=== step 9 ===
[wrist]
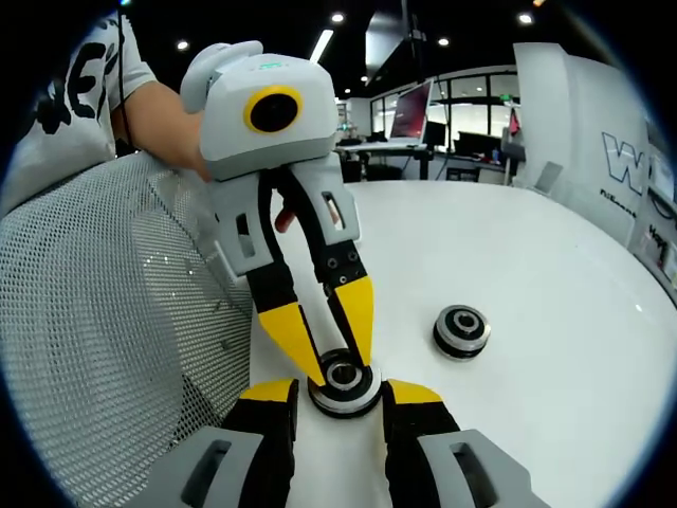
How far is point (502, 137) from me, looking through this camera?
62.5 inches
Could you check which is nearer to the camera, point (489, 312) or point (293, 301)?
Point (293, 301)
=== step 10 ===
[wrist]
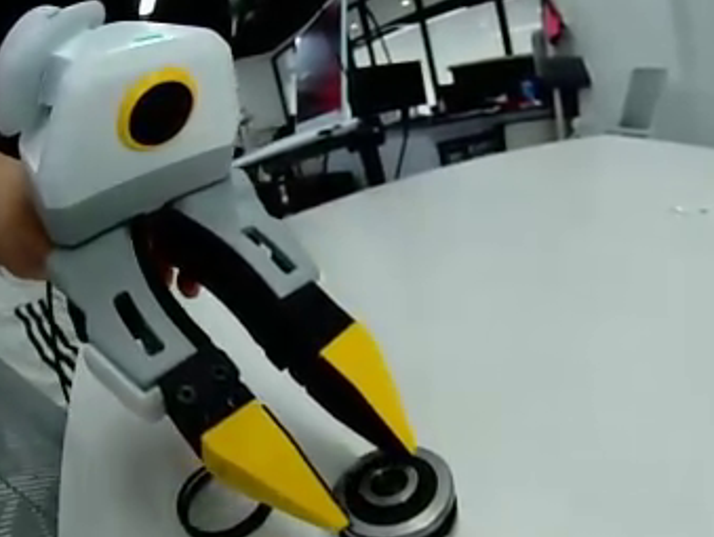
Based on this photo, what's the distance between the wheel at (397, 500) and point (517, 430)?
2.7 inches
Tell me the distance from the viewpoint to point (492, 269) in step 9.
8.7 inches
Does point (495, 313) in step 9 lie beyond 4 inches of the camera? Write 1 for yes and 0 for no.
1
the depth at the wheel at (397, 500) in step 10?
4.9 inches
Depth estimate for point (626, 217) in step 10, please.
15.0 inches
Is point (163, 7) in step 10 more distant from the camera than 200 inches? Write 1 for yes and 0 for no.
0
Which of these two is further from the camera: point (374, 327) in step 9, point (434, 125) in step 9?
Point (434, 125) in step 9
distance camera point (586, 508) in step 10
4.7 inches
